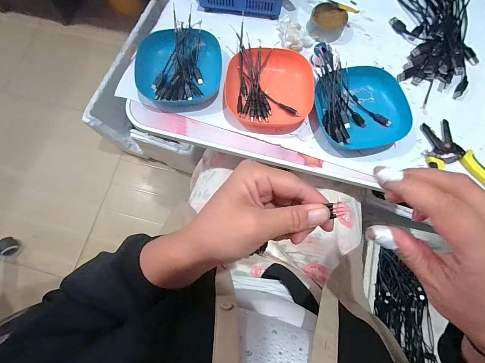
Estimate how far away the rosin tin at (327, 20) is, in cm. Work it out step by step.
Endpoints: (335, 5), (317, 41)
True size ≈ 7.3 cm
Size in the image = √((335 - 317)² + (41 - 5)²) = 40 px
Focal length ≈ 250 px
Distance from the camera = focal length · true size / size in the image = 250 · 7.3 / 40 = 45.6 cm
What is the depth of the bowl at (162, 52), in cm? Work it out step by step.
Endpoints: (134, 67), (222, 67)
True size ≈ 14.6 cm
Size in the image = 222 - 134 = 88 px
Distance from the camera = focal length · true size / size in the image = 250 · 14.6 / 88 = 41.5 cm
